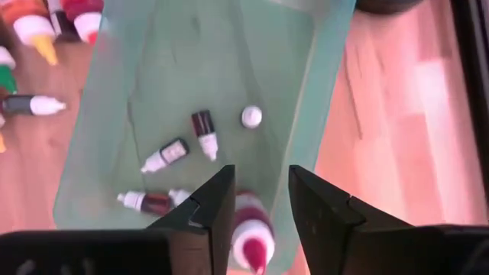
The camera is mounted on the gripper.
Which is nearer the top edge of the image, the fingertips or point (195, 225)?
the fingertips

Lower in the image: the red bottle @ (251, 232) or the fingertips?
the red bottle @ (251, 232)

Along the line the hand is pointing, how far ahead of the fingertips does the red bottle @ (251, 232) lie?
approx. 3.4cm

